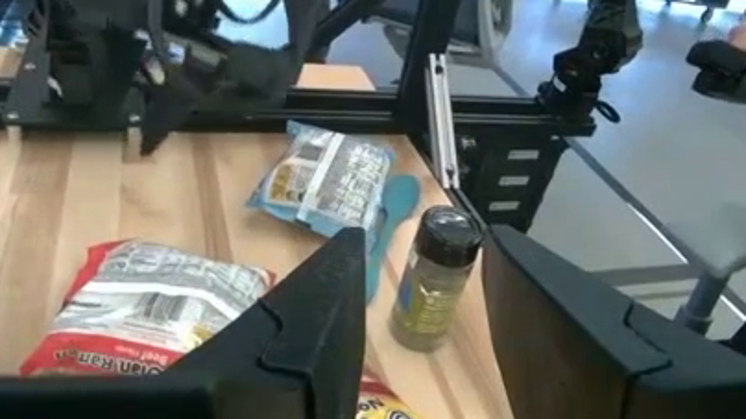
### If the packet @ (320, 191) tows the spice bottle @ (445, 242) behind it, which way is the pair heading in the image, right or left?
left

### If I poke the right side of the spice bottle @ (445, 242), as seen in the image, does it move closer to the packet @ (320, 191)?
yes

